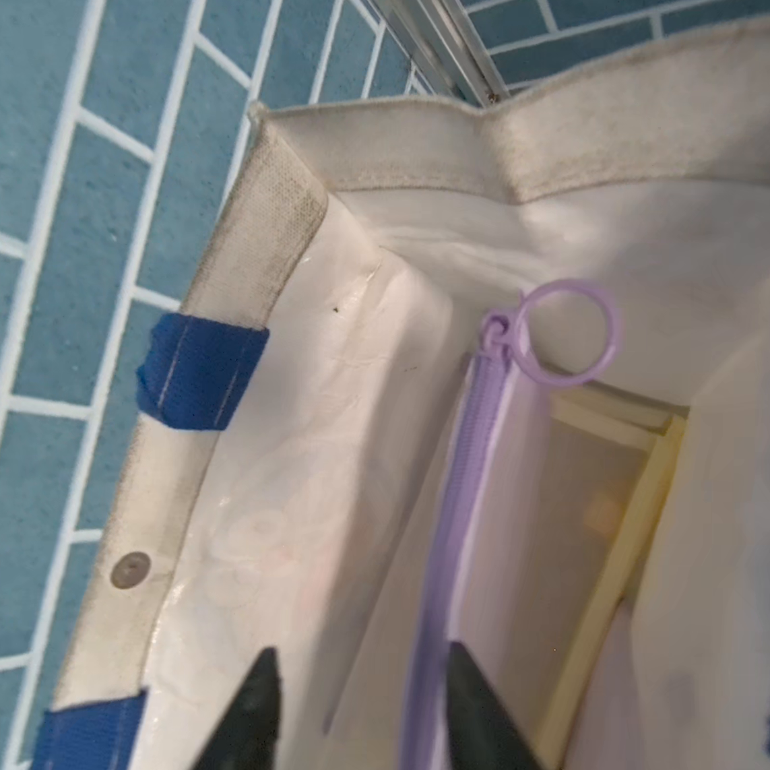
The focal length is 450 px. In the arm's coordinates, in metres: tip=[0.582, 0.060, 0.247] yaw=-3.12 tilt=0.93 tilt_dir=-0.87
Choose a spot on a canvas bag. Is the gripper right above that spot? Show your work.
Canvas bag: at (400, 142)
Going straight down, the gripper lands at: (596, 567)
Offset right in the image ≈ 0.012 m, ignoring height (the point only appears left of the landing spot because of the viewpoint)
Offset up in the image ≈ 0.111 m
Image right, in the arm's axes = (cos(yaw), sin(yaw)) = (cos(-3.12), sin(-3.12)) = (-1.000, -0.022)
Image up, in the arm's axes = (-sin(yaw), cos(yaw)) = (0.022, -1.000)
Move = offset right * image right + offset up * image up = 0.012 * (-1.000, -0.022) + 0.111 * (0.022, -1.000) = (-0.010, -0.111) m
Goal = tip + move = (0.582, 0.060) + (-0.010, -0.111) = (0.572, -0.051) m
Length of the move = sqrt((-0.010)^2 + (-0.111)^2) = 0.111 m
Lined up (within 0.02 m)? 0.111 >= 0.02, so no
